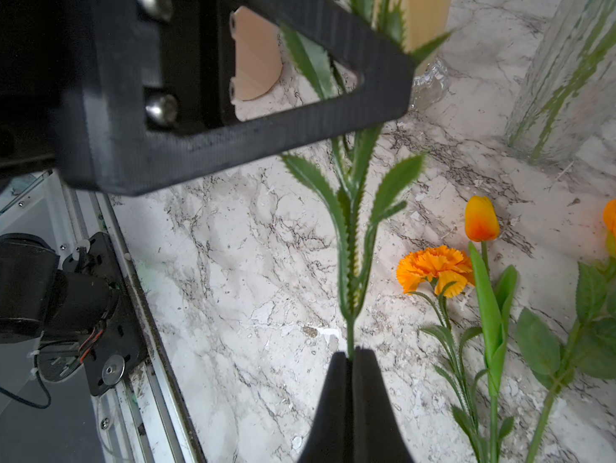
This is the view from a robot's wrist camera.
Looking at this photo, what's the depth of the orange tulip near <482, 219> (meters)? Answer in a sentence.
The camera's distance to the orange tulip near <482, 219> comes out to 0.272 metres.
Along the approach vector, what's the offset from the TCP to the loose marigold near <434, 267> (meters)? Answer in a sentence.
Depth-wise, along the approach, the loose marigold near <434, 267> lies in front of the fingers by 0.150 metres.
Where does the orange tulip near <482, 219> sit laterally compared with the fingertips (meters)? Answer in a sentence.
The TCP must translate sideways to align with the orange tulip near <482, 219>, by 0.130 metres to the right.
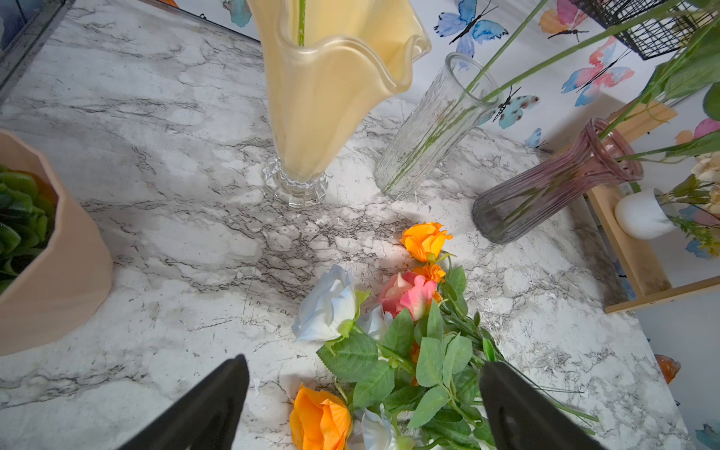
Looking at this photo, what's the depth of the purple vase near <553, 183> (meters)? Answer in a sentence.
The camera's distance to the purple vase near <553, 183> comes out to 0.366 metres.
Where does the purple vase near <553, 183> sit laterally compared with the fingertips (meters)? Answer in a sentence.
The TCP must translate sideways to align with the purple vase near <553, 183>, by 0.276 metres to the right.
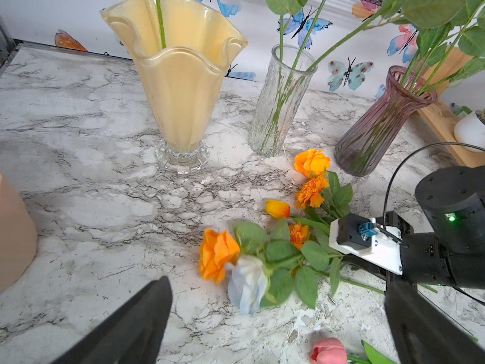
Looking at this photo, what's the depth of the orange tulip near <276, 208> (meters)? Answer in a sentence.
The camera's distance to the orange tulip near <276, 208> comes out to 0.382 metres.
